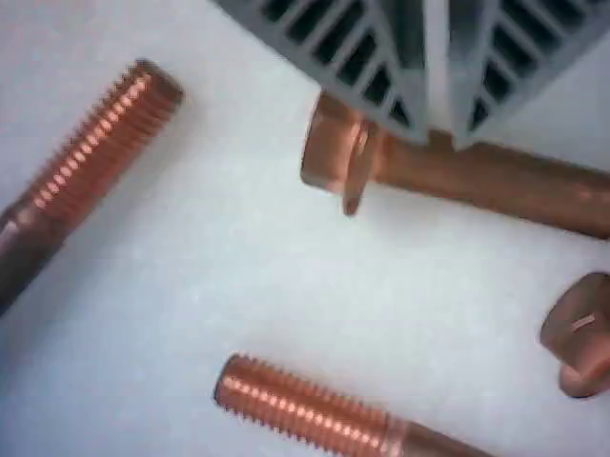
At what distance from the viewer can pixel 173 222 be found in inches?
5.76

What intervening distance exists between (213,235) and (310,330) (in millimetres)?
45

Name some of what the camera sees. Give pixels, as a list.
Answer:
- copper bolt [506,185]

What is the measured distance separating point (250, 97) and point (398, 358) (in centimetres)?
10.4

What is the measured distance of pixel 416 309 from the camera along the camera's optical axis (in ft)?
0.493

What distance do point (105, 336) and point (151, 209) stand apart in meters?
0.044

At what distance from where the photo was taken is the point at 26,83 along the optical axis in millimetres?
148

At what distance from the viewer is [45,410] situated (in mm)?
138

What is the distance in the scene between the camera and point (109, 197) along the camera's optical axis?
0.146 metres

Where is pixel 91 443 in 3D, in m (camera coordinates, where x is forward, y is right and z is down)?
(0.138, -0.064, 0.070)

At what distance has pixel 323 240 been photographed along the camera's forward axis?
0.489 ft

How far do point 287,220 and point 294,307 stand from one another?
29 mm

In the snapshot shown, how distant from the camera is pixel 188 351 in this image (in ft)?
0.469

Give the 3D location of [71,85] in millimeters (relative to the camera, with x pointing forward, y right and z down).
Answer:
(149, -76, -47)

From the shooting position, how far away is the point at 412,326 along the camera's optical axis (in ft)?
0.490
